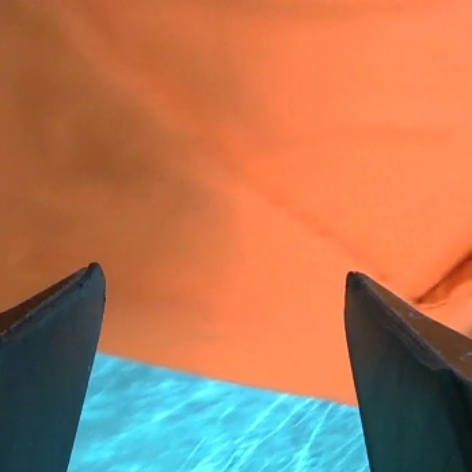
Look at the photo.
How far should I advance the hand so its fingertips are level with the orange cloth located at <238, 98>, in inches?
4.2 inches.
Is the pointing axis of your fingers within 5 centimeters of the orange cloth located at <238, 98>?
Yes.
